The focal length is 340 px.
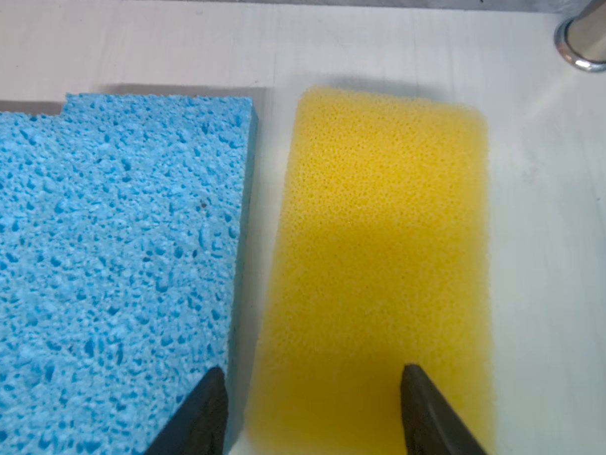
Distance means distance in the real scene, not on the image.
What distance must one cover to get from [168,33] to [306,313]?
0.468 feet

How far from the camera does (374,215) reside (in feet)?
0.388

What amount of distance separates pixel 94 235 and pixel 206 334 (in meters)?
0.052

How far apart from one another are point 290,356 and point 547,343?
3.71 inches

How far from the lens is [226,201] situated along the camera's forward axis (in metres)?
0.122

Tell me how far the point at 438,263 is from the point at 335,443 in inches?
2.42

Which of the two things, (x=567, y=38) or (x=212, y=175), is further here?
(x=567, y=38)

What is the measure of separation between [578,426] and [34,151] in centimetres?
21.9

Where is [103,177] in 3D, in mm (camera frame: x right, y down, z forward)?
(-74, -18, 127)

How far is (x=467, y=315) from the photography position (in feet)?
0.367

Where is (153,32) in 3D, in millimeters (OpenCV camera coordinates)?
(-74, -91, 161)

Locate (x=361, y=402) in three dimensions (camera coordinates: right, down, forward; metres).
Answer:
(0.018, 0.049, 0.107)

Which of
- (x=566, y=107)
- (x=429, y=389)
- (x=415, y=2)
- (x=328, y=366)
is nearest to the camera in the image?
(x=429, y=389)

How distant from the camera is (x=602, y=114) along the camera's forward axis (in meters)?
0.144

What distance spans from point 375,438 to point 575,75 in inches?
6.74

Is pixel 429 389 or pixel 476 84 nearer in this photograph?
pixel 429 389

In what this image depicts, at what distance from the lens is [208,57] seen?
0.514ft

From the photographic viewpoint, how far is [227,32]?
160 millimetres

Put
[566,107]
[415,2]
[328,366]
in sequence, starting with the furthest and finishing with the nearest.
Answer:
[415,2] → [566,107] → [328,366]

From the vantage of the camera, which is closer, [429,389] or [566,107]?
[429,389]

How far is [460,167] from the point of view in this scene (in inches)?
4.77

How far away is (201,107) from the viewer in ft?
0.433

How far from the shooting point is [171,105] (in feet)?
0.435
